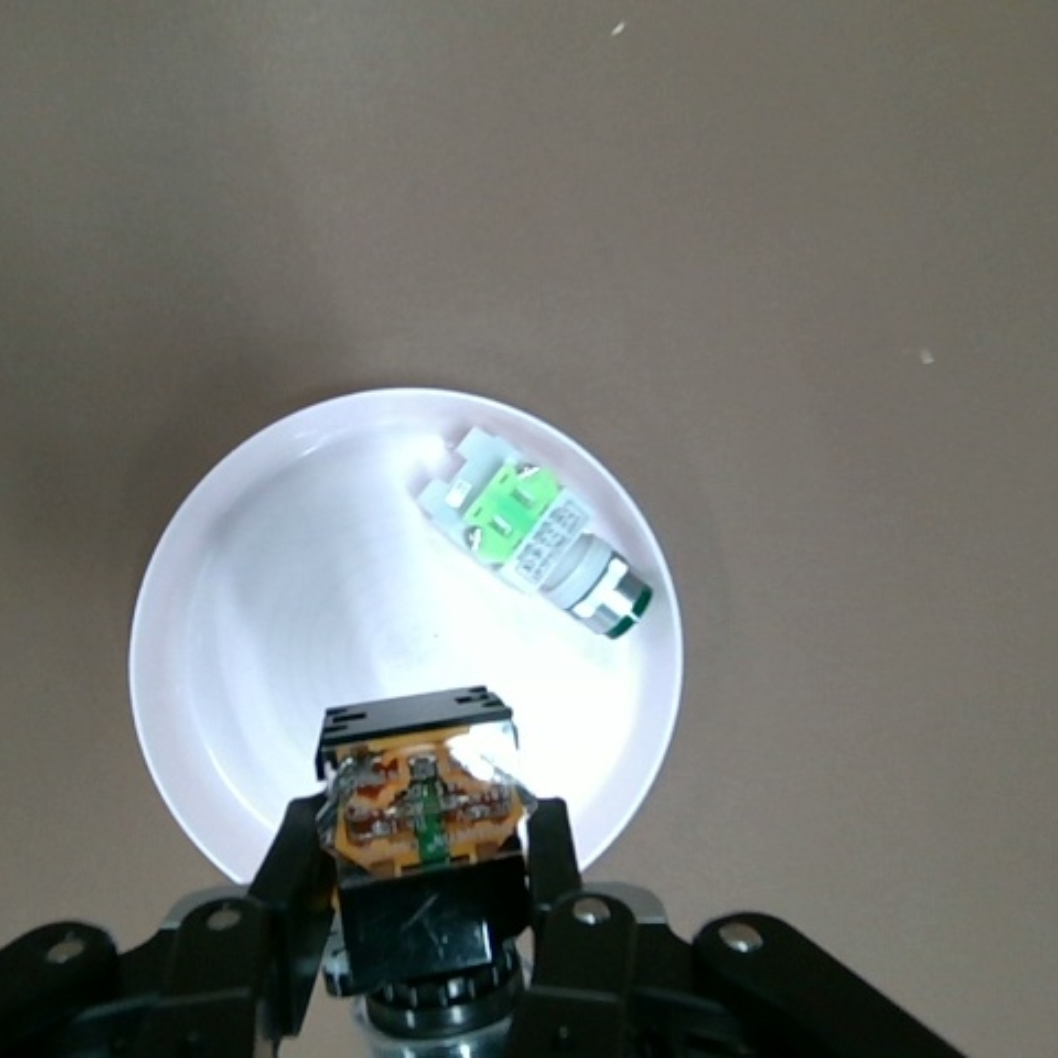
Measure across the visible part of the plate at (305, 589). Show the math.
Actual size ≈ 18.3 cm
Edges: (131, 642), (677, 620)
Size in pixels = √((677 - 131)² + (642 - 620)²) = 546 px
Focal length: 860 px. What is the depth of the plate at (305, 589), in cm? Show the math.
Depth = focal length × actual size / size in pixels = 860 × 18.3 / 546 = 28.8 cm
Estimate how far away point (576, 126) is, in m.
0.305
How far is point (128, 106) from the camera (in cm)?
28.5
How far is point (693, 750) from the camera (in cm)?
31.7
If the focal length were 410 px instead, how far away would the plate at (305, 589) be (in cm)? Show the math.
Depth = focal length × actual size / size in pixels = 410 × 18.3 / 546 = 13.7 cm
